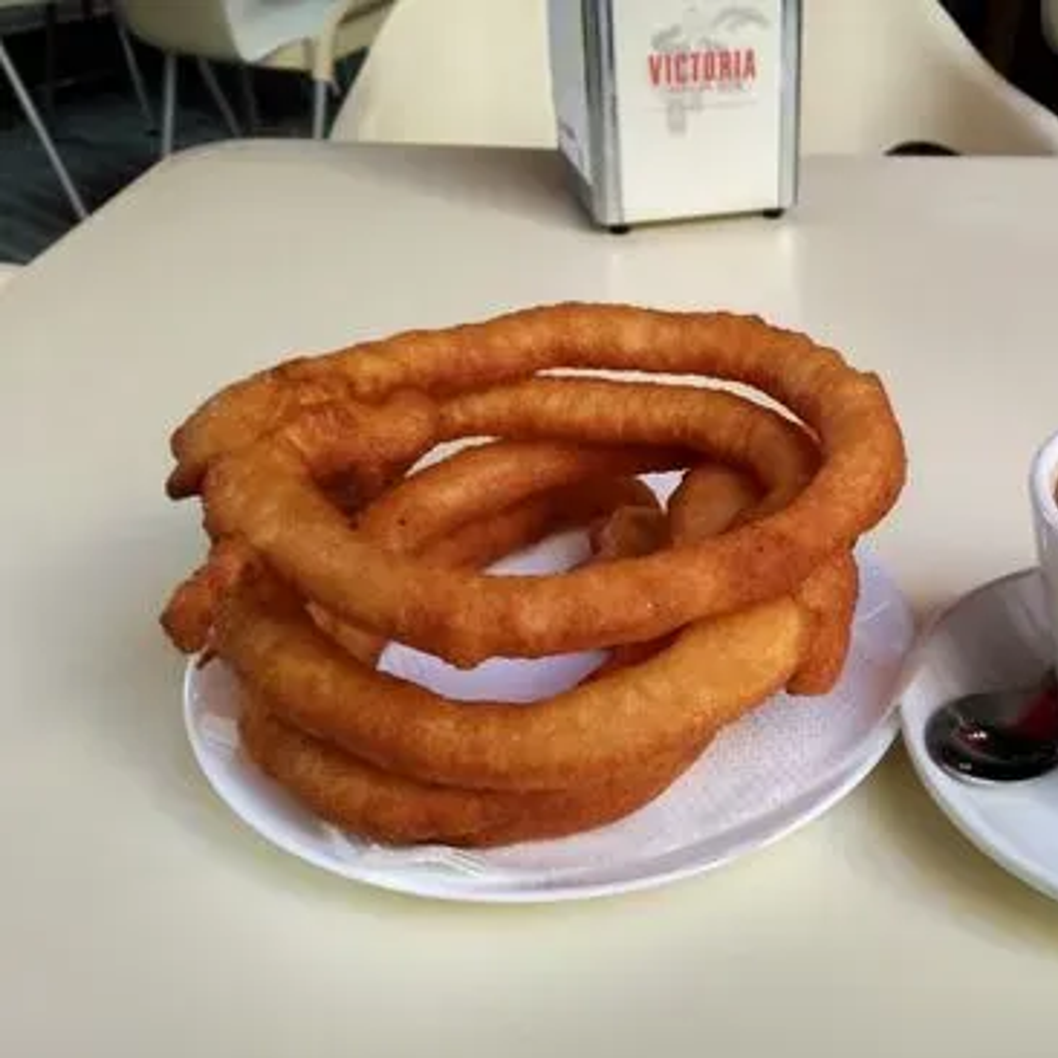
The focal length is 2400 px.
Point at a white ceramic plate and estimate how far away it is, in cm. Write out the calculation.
Pixel: (617, 854)
Edges: (235, 807), (894, 732)
Size in pixels = √((894 − 235)² + (807 − 732)²) = 663 px
Physical size ≈ 16.5 cm
Distance from the camera = focal length × physical size ÷ size in pixels = 2400 × 16.5 ÷ 663 = 59.7 cm
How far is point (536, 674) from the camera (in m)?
0.643
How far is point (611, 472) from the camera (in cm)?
68.3
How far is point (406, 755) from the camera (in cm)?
56.0
